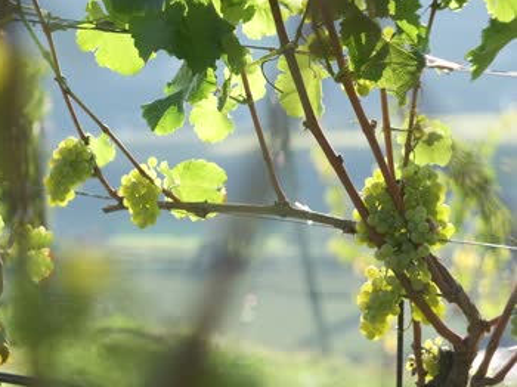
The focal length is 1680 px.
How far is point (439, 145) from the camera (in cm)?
226.4
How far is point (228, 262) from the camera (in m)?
1.231
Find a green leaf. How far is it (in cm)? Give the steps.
Location: (176, 96)
Endpoints: (149, 127), (213, 70)
Size in pixels = √((213 - 149)² + (127 - 70)²) = 86 px
Real size ≈ 11.3 cm
Depth = focal length · real size / size in pixels = 1680 · 11.3 / 86 = 220.7 cm
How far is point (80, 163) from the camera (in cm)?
226.0
